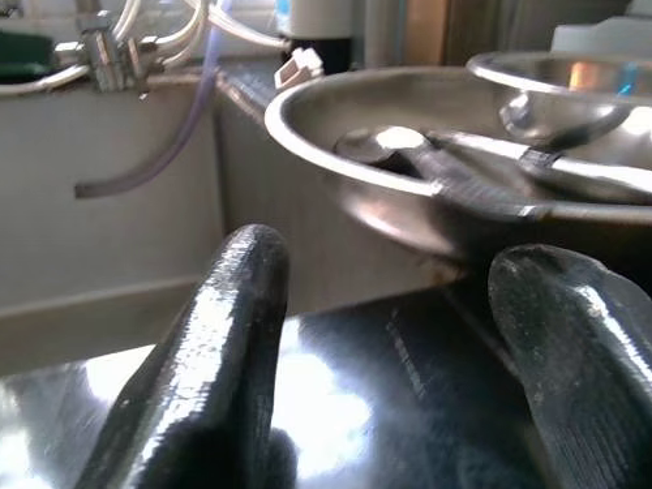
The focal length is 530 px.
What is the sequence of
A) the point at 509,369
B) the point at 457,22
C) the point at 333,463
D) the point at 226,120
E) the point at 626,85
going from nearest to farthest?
the point at 333,463, the point at 509,369, the point at 626,85, the point at 457,22, the point at 226,120

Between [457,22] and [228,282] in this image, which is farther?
[457,22]

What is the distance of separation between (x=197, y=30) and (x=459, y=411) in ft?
1.269

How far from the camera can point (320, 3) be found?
1.471ft

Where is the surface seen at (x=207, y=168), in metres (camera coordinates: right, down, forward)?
(-0.126, -0.081, 0.555)

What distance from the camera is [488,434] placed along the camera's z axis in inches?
4.06

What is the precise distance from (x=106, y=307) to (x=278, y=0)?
0.372 meters

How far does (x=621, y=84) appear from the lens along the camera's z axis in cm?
24.5

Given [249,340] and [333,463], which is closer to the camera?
[249,340]

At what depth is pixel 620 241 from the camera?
128 mm

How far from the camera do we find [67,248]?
0.548 metres

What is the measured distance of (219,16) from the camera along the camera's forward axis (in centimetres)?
48.2

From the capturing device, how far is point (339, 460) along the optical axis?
0.320 ft

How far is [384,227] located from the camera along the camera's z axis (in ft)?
0.531

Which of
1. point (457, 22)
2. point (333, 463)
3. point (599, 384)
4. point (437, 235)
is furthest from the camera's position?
point (457, 22)

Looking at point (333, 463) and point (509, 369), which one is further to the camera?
point (509, 369)

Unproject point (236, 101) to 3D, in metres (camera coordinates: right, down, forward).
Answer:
(-0.071, -0.114, 0.414)

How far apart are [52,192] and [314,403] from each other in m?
0.497

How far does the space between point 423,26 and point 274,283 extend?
33.4cm

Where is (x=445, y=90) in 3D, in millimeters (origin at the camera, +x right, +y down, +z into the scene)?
(62, -80, 271)

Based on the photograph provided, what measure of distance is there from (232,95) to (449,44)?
174mm

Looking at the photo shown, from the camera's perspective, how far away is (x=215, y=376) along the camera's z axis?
60mm

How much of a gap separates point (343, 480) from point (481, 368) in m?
0.045
